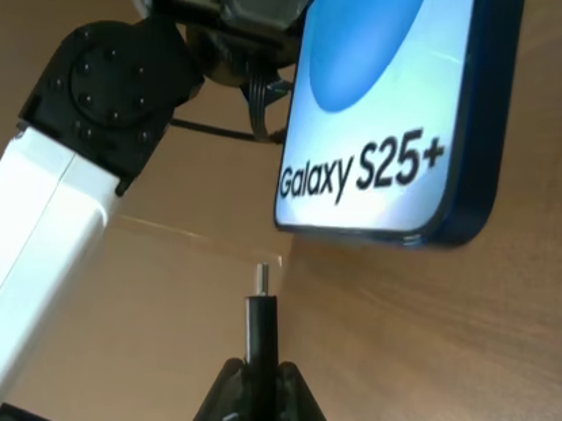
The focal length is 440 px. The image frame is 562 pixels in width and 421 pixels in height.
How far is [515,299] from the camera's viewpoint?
0.35m

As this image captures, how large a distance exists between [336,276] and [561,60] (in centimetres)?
39.4

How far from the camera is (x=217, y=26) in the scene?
15.6 cm

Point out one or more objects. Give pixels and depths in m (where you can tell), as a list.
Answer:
- smartphone (396, 114): 0.075 m
- long thin black charger cable (263, 328)

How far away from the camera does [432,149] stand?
0.06 m

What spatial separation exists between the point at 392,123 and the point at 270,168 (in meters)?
0.81

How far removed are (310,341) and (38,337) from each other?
50.6 cm

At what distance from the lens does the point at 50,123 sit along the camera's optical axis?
0.647 feet

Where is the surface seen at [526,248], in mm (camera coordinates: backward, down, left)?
(-352, 30, -195)

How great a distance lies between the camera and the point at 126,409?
2.635ft

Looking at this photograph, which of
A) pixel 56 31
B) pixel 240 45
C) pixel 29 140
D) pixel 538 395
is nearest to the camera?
pixel 240 45

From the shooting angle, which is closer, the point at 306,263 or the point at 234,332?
the point at 306,263

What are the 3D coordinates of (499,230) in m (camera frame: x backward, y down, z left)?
(-0.384, 0.018, -0.189)

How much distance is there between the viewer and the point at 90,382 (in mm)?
785

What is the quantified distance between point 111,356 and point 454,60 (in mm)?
859

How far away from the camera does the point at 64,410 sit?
77.1cm

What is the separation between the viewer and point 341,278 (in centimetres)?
64.2

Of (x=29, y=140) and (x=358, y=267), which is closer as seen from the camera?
(x=29, y=140)
